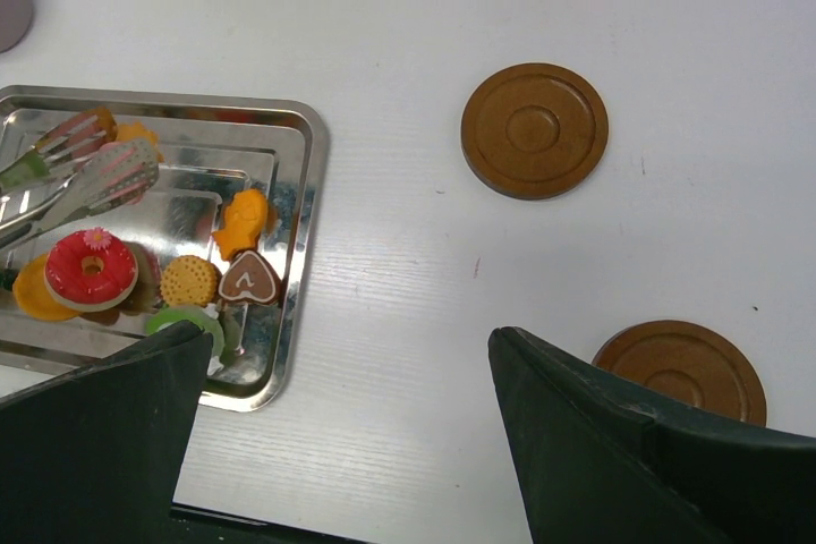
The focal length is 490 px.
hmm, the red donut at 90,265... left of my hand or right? Left.
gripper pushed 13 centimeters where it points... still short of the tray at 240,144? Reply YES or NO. YES.
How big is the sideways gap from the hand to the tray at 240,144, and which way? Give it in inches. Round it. Left by 4 inches.
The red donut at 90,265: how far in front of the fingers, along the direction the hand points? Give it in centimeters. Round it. About 18 centimeters.
